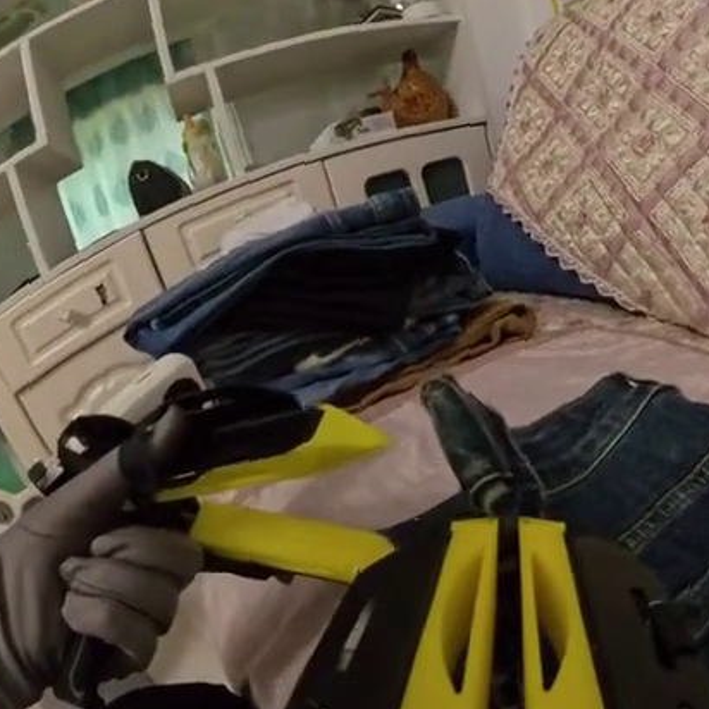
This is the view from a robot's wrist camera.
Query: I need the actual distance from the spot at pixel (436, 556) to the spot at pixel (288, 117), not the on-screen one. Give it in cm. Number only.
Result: 235.8
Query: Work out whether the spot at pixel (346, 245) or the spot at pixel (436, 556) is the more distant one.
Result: spot at pixel (346, 245)
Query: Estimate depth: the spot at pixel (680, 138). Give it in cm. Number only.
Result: 63.2
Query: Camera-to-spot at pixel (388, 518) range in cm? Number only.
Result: 45.9
